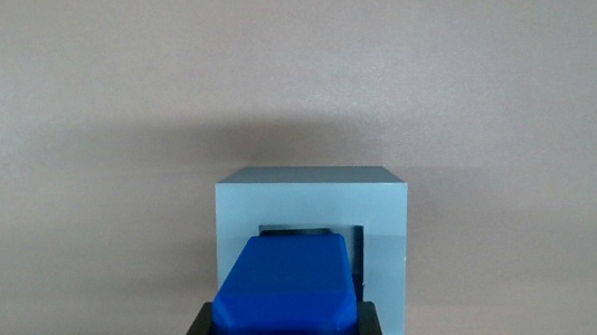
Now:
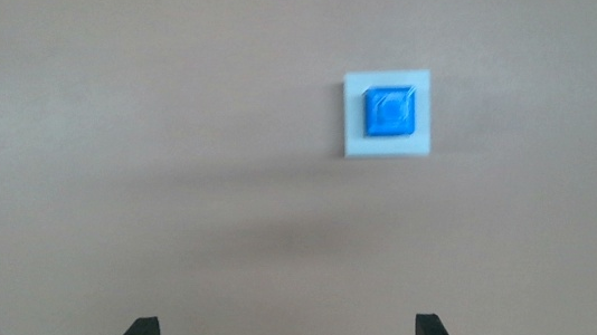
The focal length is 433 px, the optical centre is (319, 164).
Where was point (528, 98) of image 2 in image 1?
[573, 221]
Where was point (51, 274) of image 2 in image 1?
out of view
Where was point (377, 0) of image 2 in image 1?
[296, 23]
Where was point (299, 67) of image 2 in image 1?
[141, 147]
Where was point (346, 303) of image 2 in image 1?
out of view
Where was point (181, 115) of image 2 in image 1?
out of view
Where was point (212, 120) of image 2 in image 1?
out of view
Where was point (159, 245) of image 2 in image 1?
out of view
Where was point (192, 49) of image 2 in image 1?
out of view
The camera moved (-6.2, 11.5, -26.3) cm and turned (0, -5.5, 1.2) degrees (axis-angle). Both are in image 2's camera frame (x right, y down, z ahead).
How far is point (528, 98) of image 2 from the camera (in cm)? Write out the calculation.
Same point in image 1: (573, 221)
Lens distortion: small
Corrected for the turn = (573, 221) rotated by (0, 5.5, -1.2) degrees = (634, 219)
Shift in y = 219 - 98 = 121 px
Pixels from centre = 219 - 164 = 55 px
Depth = (focal length * move down - pixels from centre * move ahead) / shift = (433 * 11.5 - 55 * (-26.3)) / 121 = (4979.5 - (-1446.5)) / 121 = 6426 / 121 = 53.1 cm
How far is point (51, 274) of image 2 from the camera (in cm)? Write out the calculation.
Same point in image 1: out of view, so can't triangulate
Depth: about 59.7 cm
